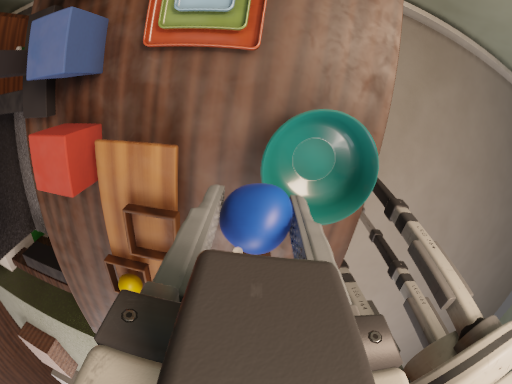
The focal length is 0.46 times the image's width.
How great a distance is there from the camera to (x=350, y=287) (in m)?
0.55

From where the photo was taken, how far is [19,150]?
588mm

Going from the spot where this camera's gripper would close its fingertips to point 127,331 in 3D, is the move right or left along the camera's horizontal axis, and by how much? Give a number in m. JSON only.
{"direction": "left", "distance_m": 0.032}

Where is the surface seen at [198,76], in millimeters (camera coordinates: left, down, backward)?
(77, -155, -288)

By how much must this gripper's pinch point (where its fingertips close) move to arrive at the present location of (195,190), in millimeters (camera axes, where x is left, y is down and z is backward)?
(93, -9, -187)

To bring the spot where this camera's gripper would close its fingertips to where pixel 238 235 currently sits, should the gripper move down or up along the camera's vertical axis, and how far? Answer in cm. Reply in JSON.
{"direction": "down", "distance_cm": 1.8}

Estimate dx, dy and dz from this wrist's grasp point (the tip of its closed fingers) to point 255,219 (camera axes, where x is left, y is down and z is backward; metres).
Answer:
(0.000, 0.009, 0.041)

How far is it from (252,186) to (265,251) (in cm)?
3.9

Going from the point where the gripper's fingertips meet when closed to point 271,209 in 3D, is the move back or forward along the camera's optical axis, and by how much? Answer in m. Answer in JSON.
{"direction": "back", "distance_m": 0.040}

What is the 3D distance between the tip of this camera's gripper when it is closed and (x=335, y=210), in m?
0.18

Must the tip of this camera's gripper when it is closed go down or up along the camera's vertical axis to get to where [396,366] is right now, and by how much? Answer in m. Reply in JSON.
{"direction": "down", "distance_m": 0.040}

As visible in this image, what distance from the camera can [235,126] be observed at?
31.6cm

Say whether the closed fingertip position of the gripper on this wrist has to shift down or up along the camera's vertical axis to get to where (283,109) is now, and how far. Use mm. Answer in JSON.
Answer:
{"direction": "up", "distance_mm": 117}

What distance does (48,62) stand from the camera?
18.9cm

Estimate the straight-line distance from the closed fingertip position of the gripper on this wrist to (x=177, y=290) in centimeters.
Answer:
10.4

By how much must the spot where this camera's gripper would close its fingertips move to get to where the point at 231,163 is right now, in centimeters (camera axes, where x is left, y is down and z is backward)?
(3.5, -4.7, -16.9)

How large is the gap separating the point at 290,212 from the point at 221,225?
4.2cm

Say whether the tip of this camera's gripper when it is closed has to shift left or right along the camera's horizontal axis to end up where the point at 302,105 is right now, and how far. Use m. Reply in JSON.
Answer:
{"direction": "right", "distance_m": 0.063}

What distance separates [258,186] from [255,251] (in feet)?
0.12

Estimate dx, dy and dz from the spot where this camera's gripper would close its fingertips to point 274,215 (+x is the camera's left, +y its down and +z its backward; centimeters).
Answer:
(-1.0, 0.6, 4.1)
